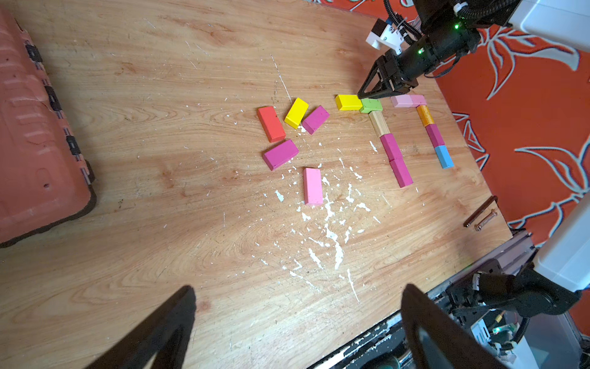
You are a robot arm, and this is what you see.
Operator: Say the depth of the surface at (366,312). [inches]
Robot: 13.2
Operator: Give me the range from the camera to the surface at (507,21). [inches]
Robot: 12.3
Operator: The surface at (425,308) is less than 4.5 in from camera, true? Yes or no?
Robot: yes
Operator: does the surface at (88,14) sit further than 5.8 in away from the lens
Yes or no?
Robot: yes
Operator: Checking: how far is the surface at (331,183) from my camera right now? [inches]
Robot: 15.3
